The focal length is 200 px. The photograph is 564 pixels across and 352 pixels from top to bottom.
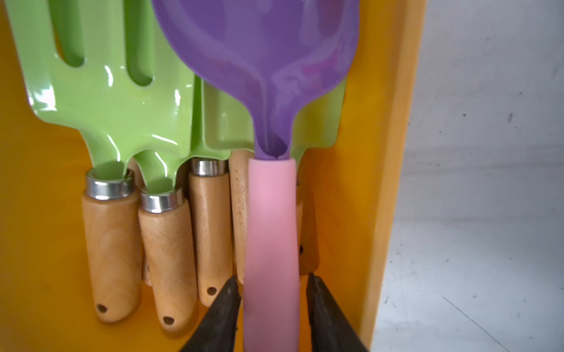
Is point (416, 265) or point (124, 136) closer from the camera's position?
point (124, 136)

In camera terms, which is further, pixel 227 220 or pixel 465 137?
pixel 465 137

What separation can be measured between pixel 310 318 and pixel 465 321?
0.141m

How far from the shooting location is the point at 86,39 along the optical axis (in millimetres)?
75

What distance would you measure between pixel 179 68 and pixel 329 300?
103 millimetres

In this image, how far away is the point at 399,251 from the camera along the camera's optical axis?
135mm

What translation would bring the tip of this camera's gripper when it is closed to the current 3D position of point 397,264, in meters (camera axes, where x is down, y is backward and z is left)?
(0.006, -0.041, -0.084)

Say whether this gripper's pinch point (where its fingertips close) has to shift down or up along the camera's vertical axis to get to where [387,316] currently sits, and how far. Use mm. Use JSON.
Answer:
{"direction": "down", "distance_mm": 44}

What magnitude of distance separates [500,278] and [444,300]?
0.125 feet

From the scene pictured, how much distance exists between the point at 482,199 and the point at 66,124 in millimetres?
228

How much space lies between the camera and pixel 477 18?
0.115 m

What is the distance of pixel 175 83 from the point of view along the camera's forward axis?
0.078 meters

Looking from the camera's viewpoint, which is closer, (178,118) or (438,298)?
(178,118)

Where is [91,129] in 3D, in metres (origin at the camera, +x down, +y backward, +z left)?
(-0.018, -0.082, 0.077)

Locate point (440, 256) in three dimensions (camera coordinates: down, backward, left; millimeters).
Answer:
(51, -134, -112)

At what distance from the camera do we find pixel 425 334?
142mm

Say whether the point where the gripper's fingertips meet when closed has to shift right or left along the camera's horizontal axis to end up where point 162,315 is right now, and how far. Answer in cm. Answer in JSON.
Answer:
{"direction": "left", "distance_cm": 5.8}

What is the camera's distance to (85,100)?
7.9 cm

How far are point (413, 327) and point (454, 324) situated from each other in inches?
1.11

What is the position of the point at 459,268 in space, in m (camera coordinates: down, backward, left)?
(0.059, -0.134, -0.125)

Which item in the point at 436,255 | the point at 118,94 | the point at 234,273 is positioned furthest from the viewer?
the point at 436,255

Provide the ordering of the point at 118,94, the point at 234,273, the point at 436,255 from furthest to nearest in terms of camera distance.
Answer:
the point at 436,255
the point at 234,273
the point at 118,94

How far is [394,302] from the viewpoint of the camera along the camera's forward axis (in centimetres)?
14.0

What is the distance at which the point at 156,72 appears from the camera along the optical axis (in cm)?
7.8

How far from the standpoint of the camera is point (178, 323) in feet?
0.331

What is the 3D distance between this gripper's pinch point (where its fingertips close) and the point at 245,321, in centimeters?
2.7

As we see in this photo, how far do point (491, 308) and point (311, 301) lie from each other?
0.492 feet
